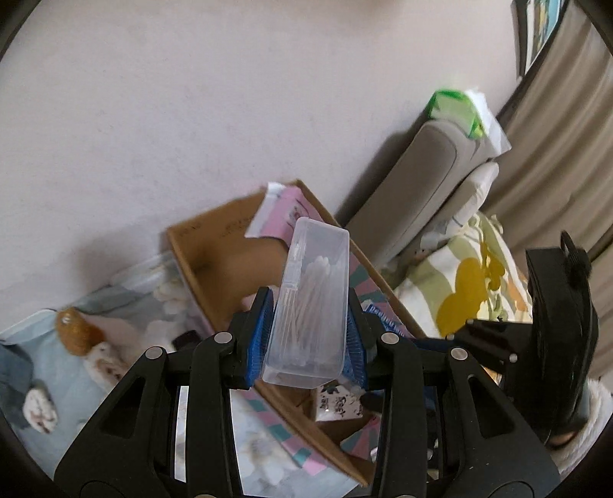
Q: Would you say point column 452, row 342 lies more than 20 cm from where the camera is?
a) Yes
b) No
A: b)
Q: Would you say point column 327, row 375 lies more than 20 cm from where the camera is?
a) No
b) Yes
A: a)
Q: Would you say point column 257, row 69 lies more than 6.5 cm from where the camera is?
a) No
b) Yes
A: b)
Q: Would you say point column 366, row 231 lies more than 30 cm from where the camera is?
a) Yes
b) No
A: a)
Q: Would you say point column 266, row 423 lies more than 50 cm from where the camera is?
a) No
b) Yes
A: a)
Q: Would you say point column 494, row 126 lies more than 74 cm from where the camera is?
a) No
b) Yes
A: a)
